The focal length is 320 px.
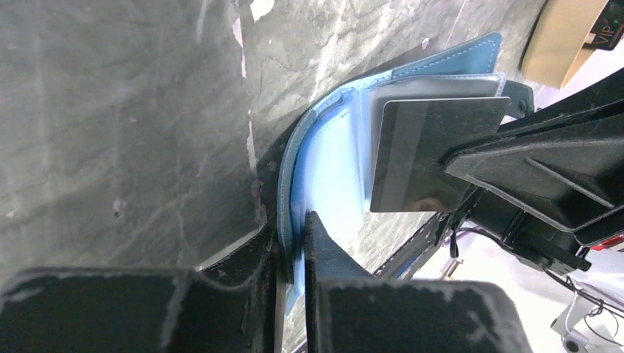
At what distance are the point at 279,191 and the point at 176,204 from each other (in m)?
0.04

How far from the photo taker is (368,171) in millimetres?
172

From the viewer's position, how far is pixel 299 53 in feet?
0.37

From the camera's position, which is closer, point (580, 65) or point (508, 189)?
point (508, 189)

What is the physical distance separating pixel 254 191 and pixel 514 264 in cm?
112.0

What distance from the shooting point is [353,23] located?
12.6 cm

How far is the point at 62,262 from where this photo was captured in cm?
9.0

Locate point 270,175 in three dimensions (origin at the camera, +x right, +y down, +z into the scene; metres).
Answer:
(-0.017, -0.001, 0.136)

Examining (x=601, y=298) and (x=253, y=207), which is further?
(x=601, y=298)

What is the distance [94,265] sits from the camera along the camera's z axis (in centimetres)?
9.9

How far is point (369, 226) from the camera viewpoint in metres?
0.25

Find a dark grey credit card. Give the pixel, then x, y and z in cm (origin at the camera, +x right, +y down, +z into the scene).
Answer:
(430, 151), at (6.0, -1.4, 15.9)

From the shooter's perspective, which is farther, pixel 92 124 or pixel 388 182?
pixel 388 182

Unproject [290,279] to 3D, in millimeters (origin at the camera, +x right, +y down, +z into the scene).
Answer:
(-8, 38, 120)

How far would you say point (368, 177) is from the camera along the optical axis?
6.93 inches

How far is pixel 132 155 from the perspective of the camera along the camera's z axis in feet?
0.29

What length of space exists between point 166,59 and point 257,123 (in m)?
0.04

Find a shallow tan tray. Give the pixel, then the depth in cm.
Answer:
[563, 40], 28.5 cm

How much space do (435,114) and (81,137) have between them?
13.2cm
